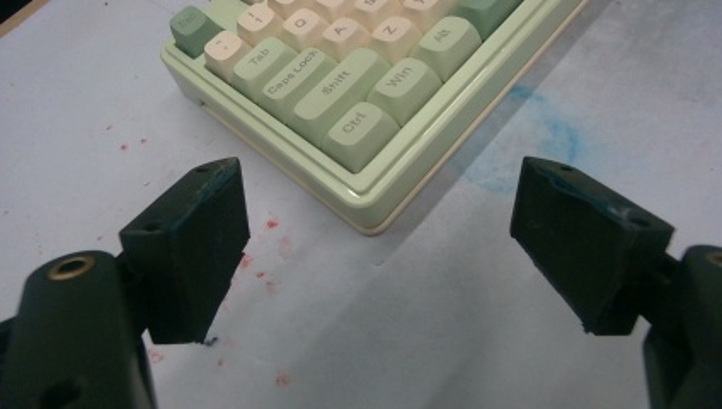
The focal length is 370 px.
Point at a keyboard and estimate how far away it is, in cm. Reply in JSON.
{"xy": [355, 86], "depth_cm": 13.1}
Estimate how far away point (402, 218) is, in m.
0.14
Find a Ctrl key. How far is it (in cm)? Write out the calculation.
Pixel: (365, 130)
Opposite edges: (335, 159), (382, 112)
Size in the image = √((382 − 335)² + (159 − 112)²) = 66 px
Actual size ≈ 2.2 cm
Distance = focal length × actual size ÷ size in the image = 370 × 2.2 ÷ 66 = 12.3 cm
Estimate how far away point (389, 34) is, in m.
0.14
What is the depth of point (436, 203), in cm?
13.4
